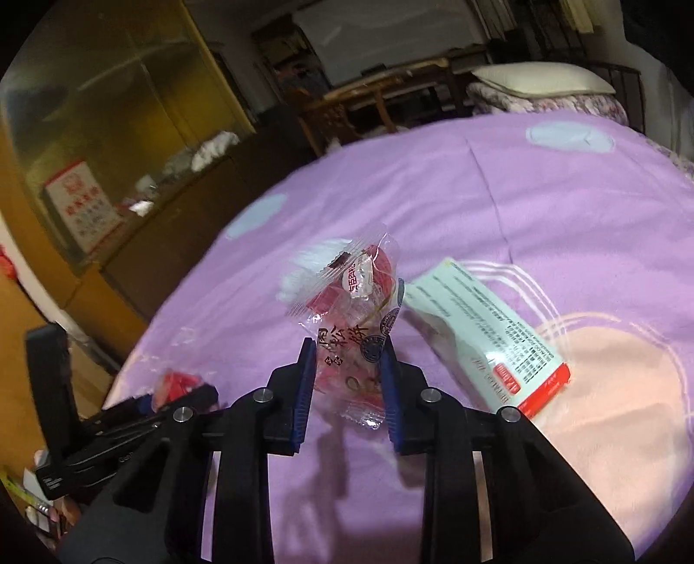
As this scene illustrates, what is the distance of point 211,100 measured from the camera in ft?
3.486

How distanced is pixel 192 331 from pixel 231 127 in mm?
1317

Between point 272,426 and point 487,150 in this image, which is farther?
point 487,150

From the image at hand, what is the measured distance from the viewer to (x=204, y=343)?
0.263 metres

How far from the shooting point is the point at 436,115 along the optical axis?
2.206 metres

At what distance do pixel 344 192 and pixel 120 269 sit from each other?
1.471 feet

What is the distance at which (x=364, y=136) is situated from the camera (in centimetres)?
105.4

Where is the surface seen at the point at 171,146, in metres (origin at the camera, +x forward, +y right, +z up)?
(1.052, -0.921, 0.681)

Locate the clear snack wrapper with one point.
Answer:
[351, 316]

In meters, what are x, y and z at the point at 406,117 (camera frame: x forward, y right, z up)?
(2.311, 0.584, 1.606)

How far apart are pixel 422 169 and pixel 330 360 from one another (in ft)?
0.994

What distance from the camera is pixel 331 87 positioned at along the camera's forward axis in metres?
2.561

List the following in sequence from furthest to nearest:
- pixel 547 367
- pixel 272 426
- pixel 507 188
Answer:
pixel 507 188 > pixel 547 367 > pixel 272 426

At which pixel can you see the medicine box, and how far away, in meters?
(485, 342), 0.119 meters

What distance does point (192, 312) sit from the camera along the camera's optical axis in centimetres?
32.0

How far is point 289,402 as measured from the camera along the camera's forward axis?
0.253ft

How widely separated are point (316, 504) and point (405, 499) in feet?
0.167

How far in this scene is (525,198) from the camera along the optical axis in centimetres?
21.1

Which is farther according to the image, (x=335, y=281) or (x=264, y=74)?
(x=264, y=74)
